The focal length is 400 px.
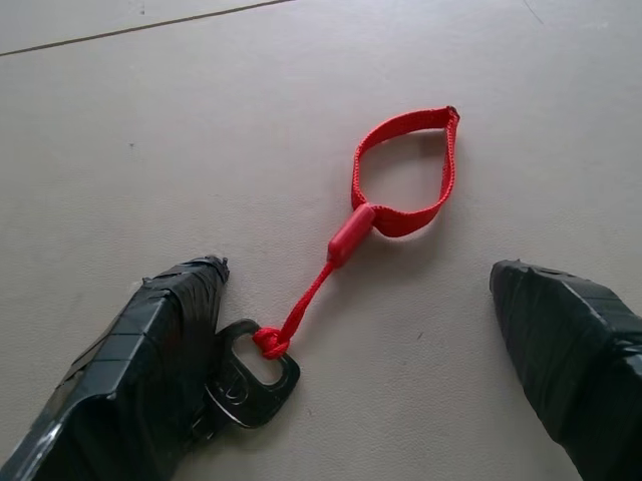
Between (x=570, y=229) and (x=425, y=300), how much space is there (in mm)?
50

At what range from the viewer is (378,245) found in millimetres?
111

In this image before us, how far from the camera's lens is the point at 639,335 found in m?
0.06

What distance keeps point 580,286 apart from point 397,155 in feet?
0.23

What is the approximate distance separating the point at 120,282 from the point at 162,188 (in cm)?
3.2

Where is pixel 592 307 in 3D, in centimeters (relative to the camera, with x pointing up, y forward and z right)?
(-1.1, 6.5, 4.6)

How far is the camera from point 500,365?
0.09m

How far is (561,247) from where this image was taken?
11.1 centimetres

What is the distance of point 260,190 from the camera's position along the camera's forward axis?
4.74 inches

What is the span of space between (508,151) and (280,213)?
3.01 inches

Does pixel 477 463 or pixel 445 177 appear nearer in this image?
pixel 477 463

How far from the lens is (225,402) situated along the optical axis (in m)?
0.09

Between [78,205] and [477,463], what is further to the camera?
[78,205]

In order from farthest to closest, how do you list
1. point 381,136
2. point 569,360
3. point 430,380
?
point 381,136, point 430,380, point 569,360

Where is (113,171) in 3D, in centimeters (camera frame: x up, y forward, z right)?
(2.2, 12.5, -6.4)

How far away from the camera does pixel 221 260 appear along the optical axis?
0.355 feet

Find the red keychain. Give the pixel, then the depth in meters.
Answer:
(401,184), 0.121 meters

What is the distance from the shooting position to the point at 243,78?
147 millimetres
